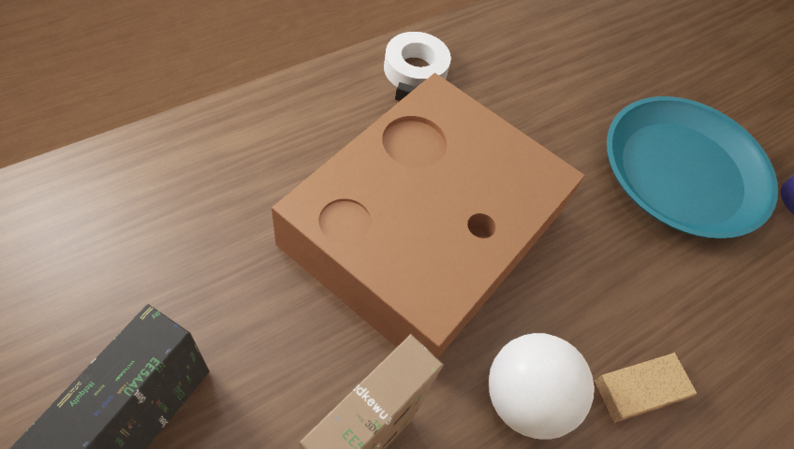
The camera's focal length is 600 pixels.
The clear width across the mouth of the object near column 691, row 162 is 5.6 inches.
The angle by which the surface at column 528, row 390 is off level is 38°.
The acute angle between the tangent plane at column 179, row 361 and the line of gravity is 0°.
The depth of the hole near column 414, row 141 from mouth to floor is 0.2 inches.
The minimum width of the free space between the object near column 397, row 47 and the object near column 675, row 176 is 6.1 inches.
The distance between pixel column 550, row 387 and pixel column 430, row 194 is 6.2 inches.
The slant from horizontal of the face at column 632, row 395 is 0°.
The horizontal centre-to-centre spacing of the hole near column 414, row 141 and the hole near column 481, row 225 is 3.4 inches.
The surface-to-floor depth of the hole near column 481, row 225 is 0.8 inches.
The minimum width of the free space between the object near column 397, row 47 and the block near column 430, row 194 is 1.0 inches.
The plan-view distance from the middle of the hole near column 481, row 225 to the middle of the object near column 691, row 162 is 8.9 inches.
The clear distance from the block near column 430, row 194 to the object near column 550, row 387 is 1.2 inches.
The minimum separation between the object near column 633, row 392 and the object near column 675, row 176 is 4.1 inches.
